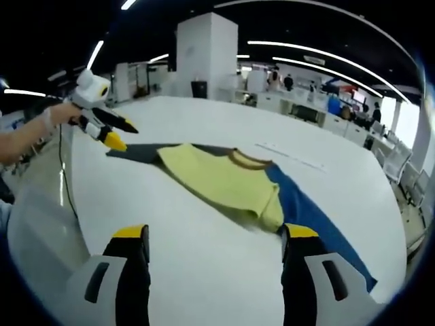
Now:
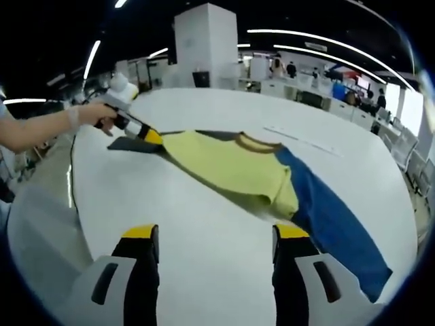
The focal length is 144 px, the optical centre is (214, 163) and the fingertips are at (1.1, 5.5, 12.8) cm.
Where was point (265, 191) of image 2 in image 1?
[253, 206]
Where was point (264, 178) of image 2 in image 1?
[252, 193]
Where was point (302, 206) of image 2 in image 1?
[286, 221]
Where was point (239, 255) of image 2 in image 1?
[228, 262]
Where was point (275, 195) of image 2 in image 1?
[262, 211]
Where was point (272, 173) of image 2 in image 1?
[261, 189]
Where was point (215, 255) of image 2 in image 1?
[205, 261]
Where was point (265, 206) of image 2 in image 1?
[254, 219]
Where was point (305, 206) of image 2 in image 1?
[289, 221]
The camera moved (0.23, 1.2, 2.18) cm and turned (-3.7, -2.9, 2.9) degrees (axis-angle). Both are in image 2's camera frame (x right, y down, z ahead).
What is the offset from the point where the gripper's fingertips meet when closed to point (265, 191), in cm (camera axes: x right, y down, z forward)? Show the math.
In image 1: (253, 206)
Lens distortion: small
Without the rotation = (253, 206) rotated by (3.7, 2.9, -2.9) degrees = (262, 194)
Parallax in x = 262 - 265 = -3 px, too small to triangulate
Estimated depth ~ 20.8 cm
Right of the camera ~ 7.7 cm
Down from the camera ~ 4.3 cm
Offset = (right, down, depth) - fingertips = (7.7, 4.3, 20.8) - (1.1, 5.5, 12.8) = (6.6, -1.2, 8.0) cm
Between the fingers? no
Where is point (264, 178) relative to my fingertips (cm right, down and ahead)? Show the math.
In image 1: (252, 193)
Lens distortion: small
Without the rotation = (252, 193) rotated by (3.7, 2.9, -2.9) degrees = (261, 182)
Parallax in y = 182 - 178 = 4 px, too small to triangulate
Estimated depth ~ 25.0 cm
Right of the camera ~ 8.9 cm
Down from the camera ~ 2.7 cm
Offset = (right, down, depth) - fingertips = (8.9, 2.7, 25.0) - (1.1, 5.5, 12.8) = (7.8, -2.8, 12.2) cm
Between the fingers? no
